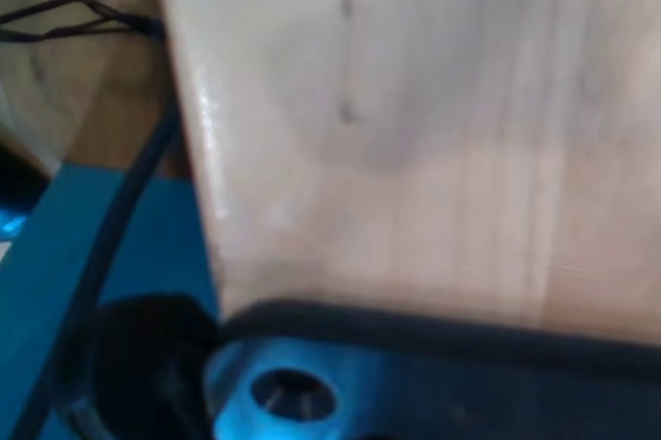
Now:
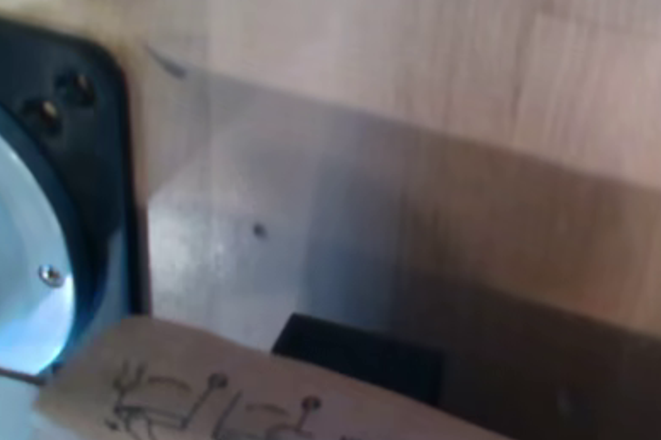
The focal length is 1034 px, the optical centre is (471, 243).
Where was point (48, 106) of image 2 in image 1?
out of view
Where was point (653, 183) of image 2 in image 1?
out of view
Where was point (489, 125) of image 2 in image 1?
out of view
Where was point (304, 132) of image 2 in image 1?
out of view
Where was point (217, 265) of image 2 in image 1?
out of view
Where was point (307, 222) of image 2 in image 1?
out of view
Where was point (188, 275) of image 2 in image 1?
out of view
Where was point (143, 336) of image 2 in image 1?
out of view
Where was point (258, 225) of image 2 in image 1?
out of view
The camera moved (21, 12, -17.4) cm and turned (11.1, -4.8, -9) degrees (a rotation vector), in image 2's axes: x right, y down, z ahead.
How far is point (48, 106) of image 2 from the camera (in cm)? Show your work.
In image 1: out of view, so can't triangulate
Estimated depth: about 29.9 cm
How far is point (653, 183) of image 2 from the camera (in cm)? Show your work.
In image 1: out of view, so can't triangulate
Estimated depth: about 26.6 cm
